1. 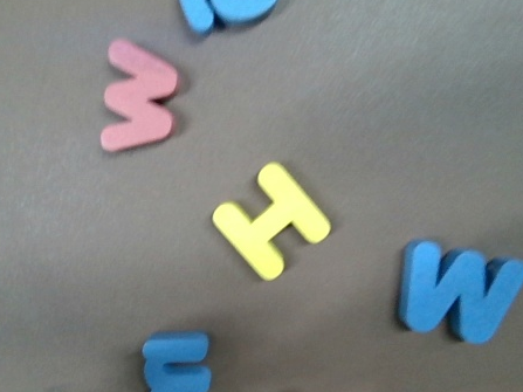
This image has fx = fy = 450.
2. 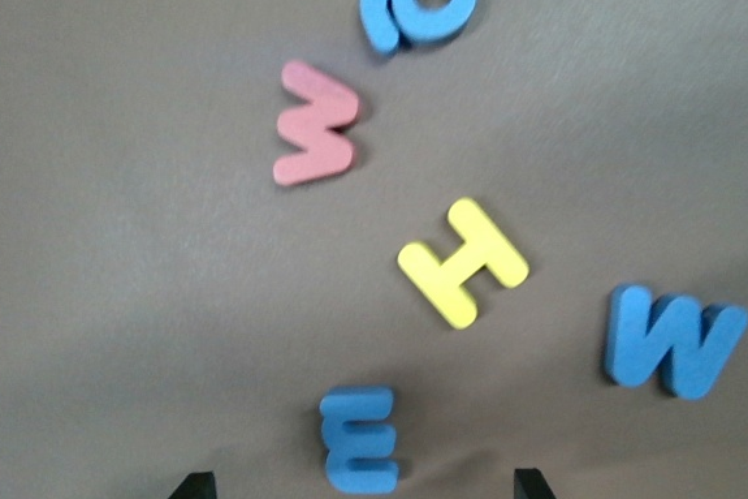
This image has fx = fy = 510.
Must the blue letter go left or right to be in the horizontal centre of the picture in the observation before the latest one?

Left

